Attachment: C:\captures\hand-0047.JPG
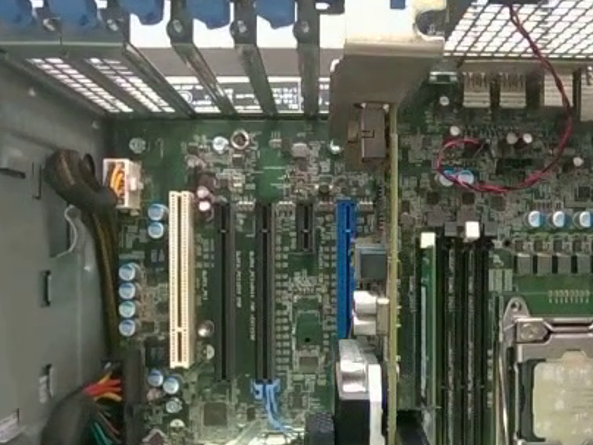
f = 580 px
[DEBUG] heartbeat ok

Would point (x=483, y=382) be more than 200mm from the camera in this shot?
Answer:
yep
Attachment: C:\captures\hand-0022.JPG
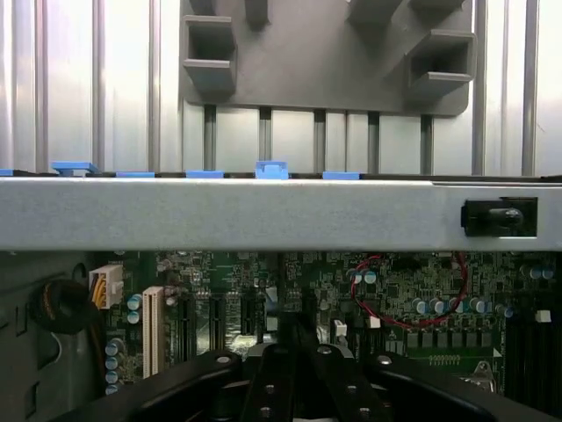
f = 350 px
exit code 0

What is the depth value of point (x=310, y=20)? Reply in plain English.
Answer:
From the lens, point (x=310, y=20) is about 245mm away.
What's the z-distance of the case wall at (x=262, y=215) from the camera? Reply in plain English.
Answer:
Measured from the camera, the case wall at (x=262, y=215) is 81mm away.
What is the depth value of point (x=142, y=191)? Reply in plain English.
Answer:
Measured from the camera, point (x=142, y=191) is 80mm away.
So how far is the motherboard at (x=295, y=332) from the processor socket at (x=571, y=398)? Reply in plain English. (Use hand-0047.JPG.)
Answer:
The real-world distance between the motherboard at (x=295, y=332) and the processor socket at (x=571, y=398) is approximately 144mm.
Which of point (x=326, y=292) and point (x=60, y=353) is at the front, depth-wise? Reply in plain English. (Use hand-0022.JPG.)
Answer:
Between point (x=326, y=292) and point (x=60, y=353), the one that comes first in depth is point (x=60, y=353).
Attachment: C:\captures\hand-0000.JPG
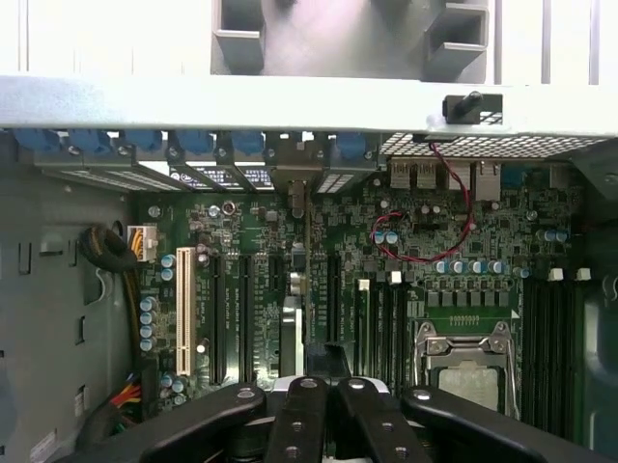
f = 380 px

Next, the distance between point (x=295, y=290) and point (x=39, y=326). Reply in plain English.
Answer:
The real-world distance between point (x=295, y=290) and point (x=39, y=326) is approximately 123mm.
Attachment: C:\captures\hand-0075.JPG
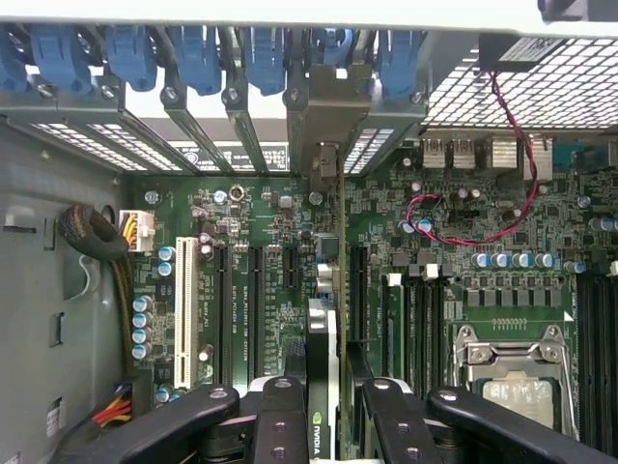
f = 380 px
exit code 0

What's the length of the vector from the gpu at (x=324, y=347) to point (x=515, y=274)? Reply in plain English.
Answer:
The gpu at (x=324, y=347) and point (x=515, y=274) sit about 158mm from each other.
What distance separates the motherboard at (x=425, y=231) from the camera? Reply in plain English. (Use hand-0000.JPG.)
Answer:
The range from the camera to the motherboard at (x=425, y=231) is 272mm.
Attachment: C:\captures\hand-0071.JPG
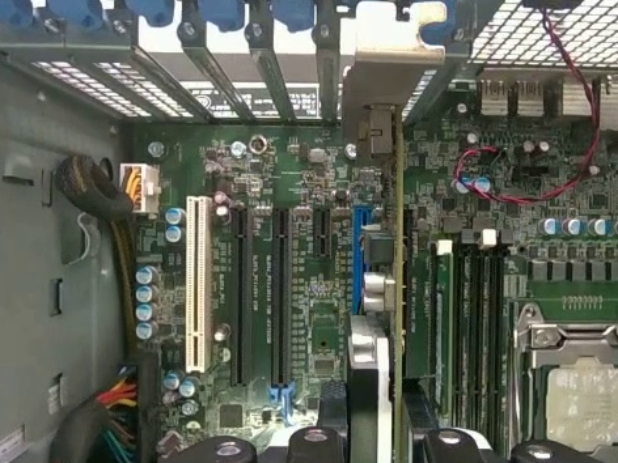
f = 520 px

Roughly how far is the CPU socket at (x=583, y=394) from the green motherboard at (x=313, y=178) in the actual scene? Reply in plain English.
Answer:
As the crow flies, the CPU socket at (x=583, y=394) to the green motherboard at (x=313, y=178) is 177mm.
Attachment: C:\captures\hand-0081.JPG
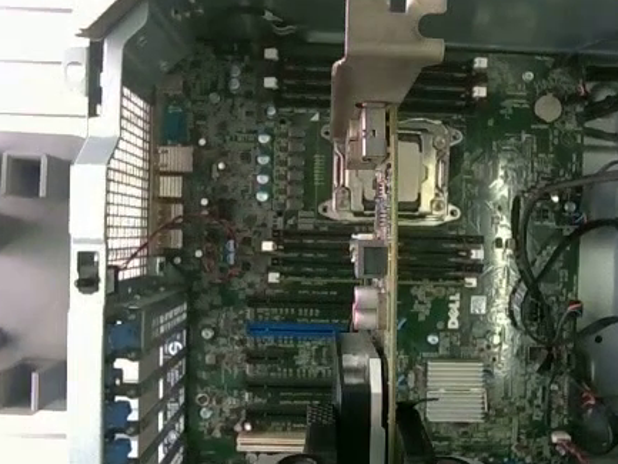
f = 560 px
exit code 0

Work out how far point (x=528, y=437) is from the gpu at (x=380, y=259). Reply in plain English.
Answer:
A straight line from point (x=528, y=437) to the gpu at (x=380, y=259) would be 326mm long.
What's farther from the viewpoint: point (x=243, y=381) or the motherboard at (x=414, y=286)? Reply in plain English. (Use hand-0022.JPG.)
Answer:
Between point (x=243, y=381) and the motherboard at (x=414, y=286), the greater distance from the camera belongs to the motherboard at (x=414, y=286).
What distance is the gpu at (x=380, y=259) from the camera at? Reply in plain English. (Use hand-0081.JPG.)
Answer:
The estimated depth of the gpu at (x=380, y=259) from the camera is 151mm.
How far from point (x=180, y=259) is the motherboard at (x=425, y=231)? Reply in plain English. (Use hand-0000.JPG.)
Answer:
The direct distance between the motherboard at (x=425, y=231) and point (x=180, y=259) works out to 171mm.
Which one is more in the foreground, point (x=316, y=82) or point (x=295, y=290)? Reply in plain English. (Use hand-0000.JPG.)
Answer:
Of point (x=316, y=82) and point (x=295, y=290), the camera is closer to point (x=316, y=82).
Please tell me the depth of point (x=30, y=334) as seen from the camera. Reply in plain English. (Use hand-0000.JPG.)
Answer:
The image puts point (x=30, y=334) at a depth of 167mm.
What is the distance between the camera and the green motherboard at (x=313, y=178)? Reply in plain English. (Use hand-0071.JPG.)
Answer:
The estimated depth of the green motherboard at (x=313, y=178) from the camera is 265mm.
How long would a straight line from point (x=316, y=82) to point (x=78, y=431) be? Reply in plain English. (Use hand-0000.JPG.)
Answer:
Point (x=316, y=82) and point (x=78, y=431) are 217mm apart.
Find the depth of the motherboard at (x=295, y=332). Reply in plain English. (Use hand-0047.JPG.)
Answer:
The camera sees the motherboard at (x=295, y=332) at a depth of 293mm.
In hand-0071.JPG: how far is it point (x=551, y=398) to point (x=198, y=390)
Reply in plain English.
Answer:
Point (x=198, y=390) lies at a distance from point (x=551, y=398) of about 180mm.
